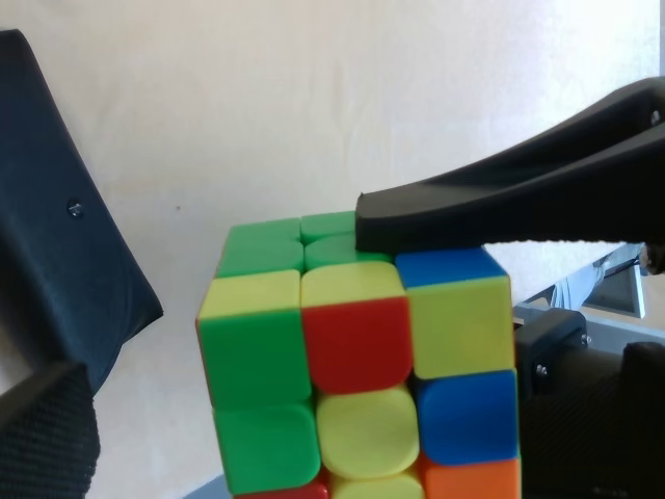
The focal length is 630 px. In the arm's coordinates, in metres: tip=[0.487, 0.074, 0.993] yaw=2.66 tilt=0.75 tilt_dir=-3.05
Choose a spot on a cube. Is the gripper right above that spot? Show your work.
Cube: pixel (458, 290)
Where the gripper would land: (354, 398)
Gap right in the picture: about 0.011 m
Gap up in the picture: about 0.020 m
Picture right, in the arm's axes = (cos(yaw), sin(yaw)) = (cos(2.66), sin(2.66)) = (-0.886, 0.463)
Picture up, in the arm's axes = (-sin(yaw), cos(yaw)) = (-0.463, -0.886)
Move = gap right * picture right + gap up * picture up = 0.011 * (-0.886, 0.463) + 0.020 * (-0.463, -0.886) = (-0.019, -0.013) m
Target = tip + move = (0.487, 0.074) + (-0.019, -0.013) = (0.468, 0.061) m
Length of the move = sqrt((-0.019)^2 + (-0.013)^2) = 0.023 m
Lined up (within 0.02 m)? 0.023 >= 0.02, so no
